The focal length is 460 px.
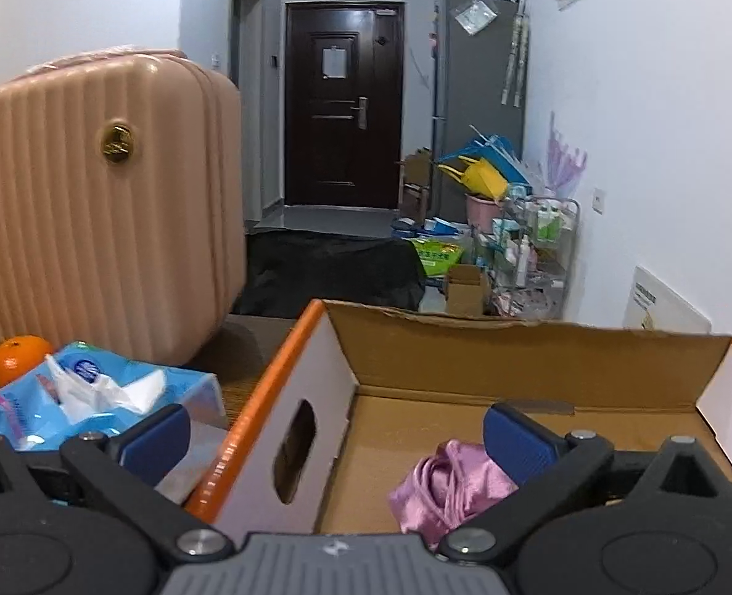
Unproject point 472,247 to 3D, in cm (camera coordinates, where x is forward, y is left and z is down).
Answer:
(252.5, -59.3, -27.7)

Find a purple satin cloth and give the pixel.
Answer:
(449,491)

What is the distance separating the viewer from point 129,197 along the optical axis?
26.4cm

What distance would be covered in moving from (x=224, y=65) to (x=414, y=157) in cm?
189.9

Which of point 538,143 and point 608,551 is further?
point 538,143

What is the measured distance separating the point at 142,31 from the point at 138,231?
2.565 metres

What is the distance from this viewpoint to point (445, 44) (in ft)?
8.071

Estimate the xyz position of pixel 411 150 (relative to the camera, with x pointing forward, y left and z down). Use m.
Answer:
(4.407, -0.456, -1.450)

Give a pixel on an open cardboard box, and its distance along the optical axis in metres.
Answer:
[520,358], 0.303 metres

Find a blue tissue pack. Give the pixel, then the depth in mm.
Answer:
(94, 395), 197 mm

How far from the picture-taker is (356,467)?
10.19 inches

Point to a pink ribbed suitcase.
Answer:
(82, 204)

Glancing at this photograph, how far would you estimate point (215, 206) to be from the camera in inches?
12.70

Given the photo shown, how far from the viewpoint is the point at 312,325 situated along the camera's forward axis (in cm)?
27.6

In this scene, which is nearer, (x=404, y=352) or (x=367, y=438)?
(x=367, y=438)

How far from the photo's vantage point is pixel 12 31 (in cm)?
201.1

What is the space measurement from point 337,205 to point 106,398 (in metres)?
4.605

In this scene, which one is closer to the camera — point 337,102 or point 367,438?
point 367,438

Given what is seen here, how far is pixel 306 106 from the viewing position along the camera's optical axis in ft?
14.168

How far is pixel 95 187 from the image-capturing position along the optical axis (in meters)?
0.261

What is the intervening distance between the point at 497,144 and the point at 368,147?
91.49 inches
